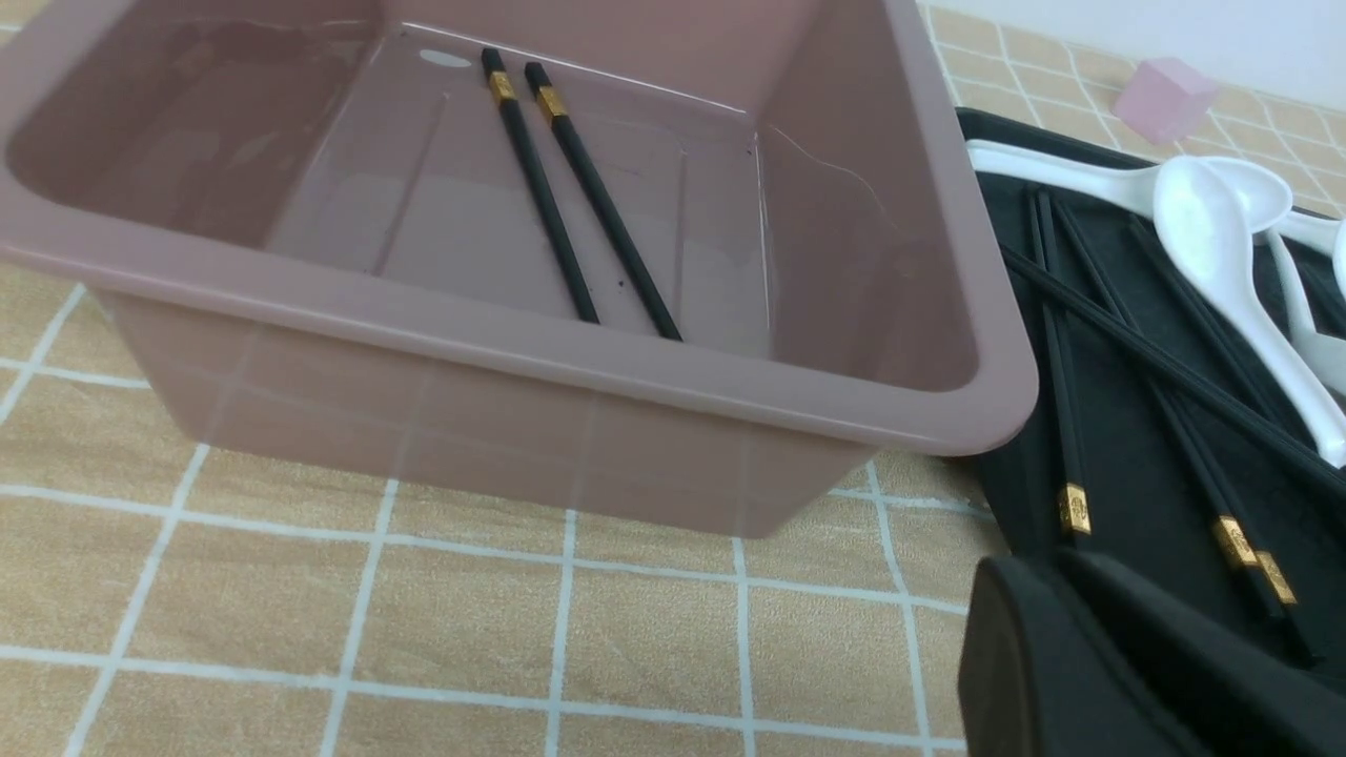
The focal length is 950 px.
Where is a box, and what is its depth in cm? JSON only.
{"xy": [589, 369], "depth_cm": 17.6}
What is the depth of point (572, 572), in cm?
25.0
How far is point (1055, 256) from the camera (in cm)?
40.9
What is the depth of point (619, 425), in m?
0.21
